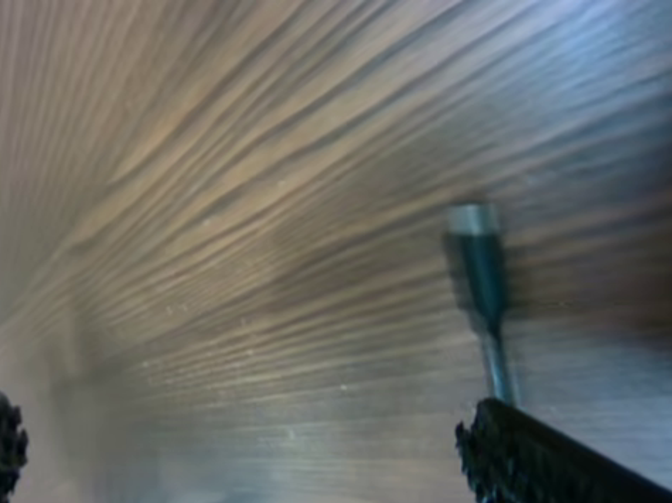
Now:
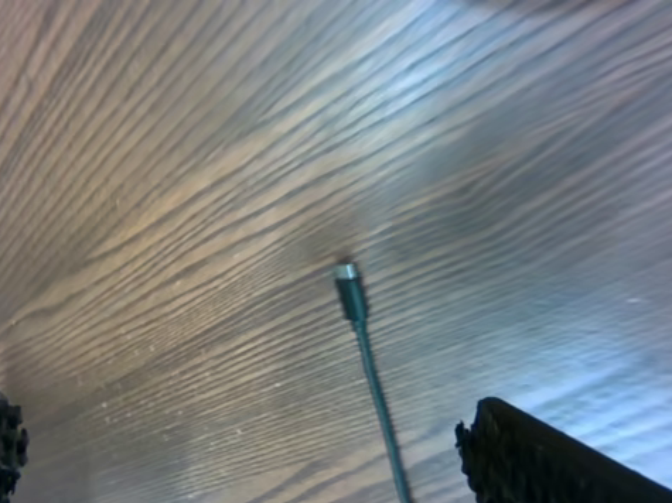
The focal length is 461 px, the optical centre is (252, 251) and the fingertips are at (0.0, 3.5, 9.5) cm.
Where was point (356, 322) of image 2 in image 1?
[482, 318]
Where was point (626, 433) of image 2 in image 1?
out of view
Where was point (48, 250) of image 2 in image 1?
[70, 172]
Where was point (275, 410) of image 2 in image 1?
[340, 421]
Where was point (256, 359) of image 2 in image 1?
[315, 345]
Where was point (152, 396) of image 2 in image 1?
[190, 366]
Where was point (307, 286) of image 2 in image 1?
[395, 241]
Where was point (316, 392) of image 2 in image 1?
[403, 411]
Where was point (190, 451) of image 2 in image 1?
[236, 441]
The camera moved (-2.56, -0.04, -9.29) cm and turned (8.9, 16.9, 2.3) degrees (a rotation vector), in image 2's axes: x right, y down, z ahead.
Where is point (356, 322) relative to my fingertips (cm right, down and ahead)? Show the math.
Same point in image 1: (482, 318)
Lens distortion: small
Corrected for the turn = (482, 318) rotated by (-8.9, -16.9, -2.3) degrees = (338, 377)
Shift in y = 377 - 322 = 55 px
Pixels from centre = 377 - 251 = 126 px
Depth = (focal length × move down - pixels from centre × move ahead) / shift = (461 × (-0.04) - 126 × (-9.29)) / 55 = (-18.44 - (-1170.54)) / 55 = 1152.1 / 55 = 20.9 cm
Right of the camera = (x - centre x) × depth / focal length = (356 - 252) × 20.9 / 461 = 4.7 cm
Down from the camera = (y - centre y) × depth / focal length = (322 - 251) × 20.9 / 461 = 3.2 cm
From the fingertips = (right, down, depth) - fingertips = (4.7, 3.2, 20.9) - (0.0, 3.5, 9.5) = (4.7, -0.3, 11.4) cm
If I closed now, would that point be between the fingertips? no
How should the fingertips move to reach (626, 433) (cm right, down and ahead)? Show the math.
Same point in image 1: out of view, so can't triangulate
Depth by eye ≈ 18.4 cm
Right of the camera ≈ 15.1 cm
Down from the camera ≈ 7.4 cm
From the fingertips = (right, down, depth) - fingertips = (15.1, 7.4, 18.4) - (0.0, 3.5, 9.5) = (15.1, 3.9, 8.9) cm
If I closed now, would that point be between the fingertips? no
